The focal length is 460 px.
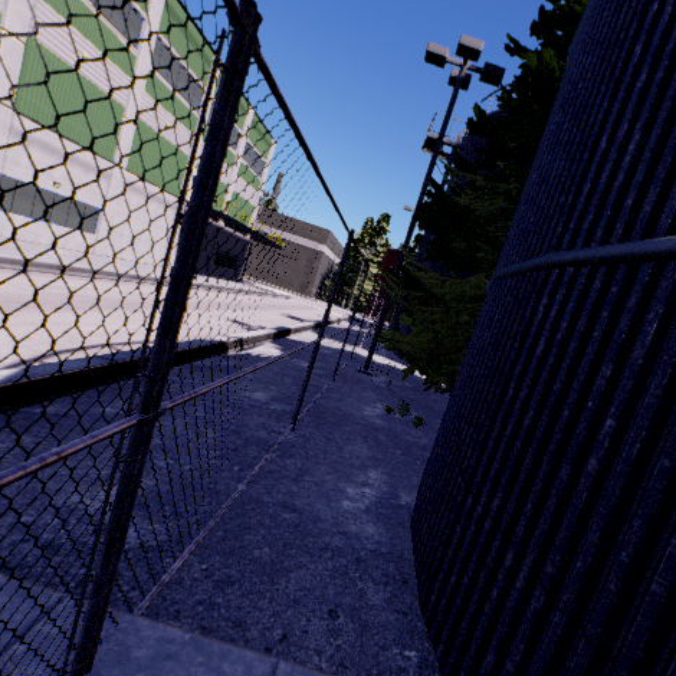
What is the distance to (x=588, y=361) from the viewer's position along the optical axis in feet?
8.04

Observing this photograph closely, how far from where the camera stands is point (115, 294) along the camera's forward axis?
647 inches

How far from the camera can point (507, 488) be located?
286 centimetres

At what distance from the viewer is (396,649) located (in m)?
3.05

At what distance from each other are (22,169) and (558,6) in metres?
21.7

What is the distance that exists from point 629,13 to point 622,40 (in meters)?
0.24

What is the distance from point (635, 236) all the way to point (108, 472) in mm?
4686

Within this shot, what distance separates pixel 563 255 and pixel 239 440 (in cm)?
463

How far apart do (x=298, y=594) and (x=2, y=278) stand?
43.5 ft

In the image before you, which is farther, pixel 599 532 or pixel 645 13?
pixel 645 13

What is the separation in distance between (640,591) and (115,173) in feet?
101

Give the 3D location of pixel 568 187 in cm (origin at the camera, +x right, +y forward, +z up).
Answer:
(175, 341, 112)

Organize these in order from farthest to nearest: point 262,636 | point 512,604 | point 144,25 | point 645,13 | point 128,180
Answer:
point 128,180
point 144,25
point 645,13
point 262,636
point 512,604

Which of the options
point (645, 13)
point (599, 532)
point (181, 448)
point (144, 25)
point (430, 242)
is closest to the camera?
point (599, 532)

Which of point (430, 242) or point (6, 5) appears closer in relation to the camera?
point (430, 242)

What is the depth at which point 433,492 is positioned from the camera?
14.5 feet

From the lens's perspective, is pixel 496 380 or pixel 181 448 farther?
pixel 181 448

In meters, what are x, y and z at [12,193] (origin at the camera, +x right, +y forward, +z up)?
(-13.93, 22.02, 6.10)

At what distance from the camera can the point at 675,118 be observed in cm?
241

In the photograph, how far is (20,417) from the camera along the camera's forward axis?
5.74 metres

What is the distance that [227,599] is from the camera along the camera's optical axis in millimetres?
3145

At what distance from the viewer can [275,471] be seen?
18.0ft

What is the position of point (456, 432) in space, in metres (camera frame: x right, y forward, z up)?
(1.17, 4.32, -0.93)
